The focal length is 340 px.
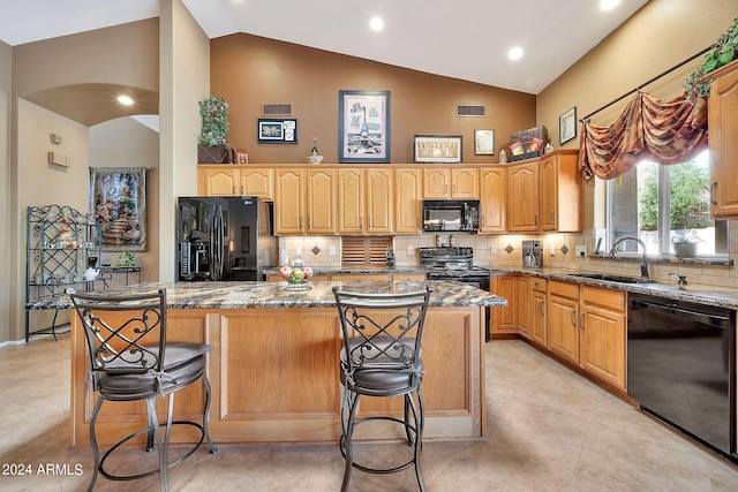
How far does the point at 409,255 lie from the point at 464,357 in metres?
2.78

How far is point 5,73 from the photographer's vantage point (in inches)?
163

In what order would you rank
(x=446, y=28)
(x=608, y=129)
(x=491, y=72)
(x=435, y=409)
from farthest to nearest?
1. (x=491, y=72)
2. (x=446, y=28)
3. (x=608, y=129)
4. (x=435, y=409)

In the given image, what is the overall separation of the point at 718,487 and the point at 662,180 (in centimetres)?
240

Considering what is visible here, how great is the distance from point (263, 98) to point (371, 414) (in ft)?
14.5

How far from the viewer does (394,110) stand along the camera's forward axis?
4.90 metres

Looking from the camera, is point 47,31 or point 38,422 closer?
point 38,422

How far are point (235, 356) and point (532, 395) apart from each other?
7.57 ft

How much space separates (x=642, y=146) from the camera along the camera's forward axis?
9.32 feet

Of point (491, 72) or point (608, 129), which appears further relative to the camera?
point (491, 72)

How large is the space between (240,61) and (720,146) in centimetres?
518

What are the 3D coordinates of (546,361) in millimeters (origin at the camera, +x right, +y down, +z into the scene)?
(1862, 1213, 3613)

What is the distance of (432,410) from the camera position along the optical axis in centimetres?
211

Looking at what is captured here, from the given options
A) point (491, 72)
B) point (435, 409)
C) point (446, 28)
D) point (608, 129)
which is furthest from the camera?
point (491, 72)

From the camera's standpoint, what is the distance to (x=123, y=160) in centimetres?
680

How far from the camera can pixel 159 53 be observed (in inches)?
156

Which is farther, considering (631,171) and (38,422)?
(631,171)

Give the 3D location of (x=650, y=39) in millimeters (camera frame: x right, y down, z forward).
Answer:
(2462, -1803, 3000)

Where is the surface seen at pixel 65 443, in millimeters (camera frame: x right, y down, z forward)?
(-1887, 1224, 2133)

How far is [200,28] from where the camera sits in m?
4.50

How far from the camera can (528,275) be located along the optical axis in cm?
406

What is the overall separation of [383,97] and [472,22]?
1.50 m

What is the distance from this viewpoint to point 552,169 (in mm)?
3951
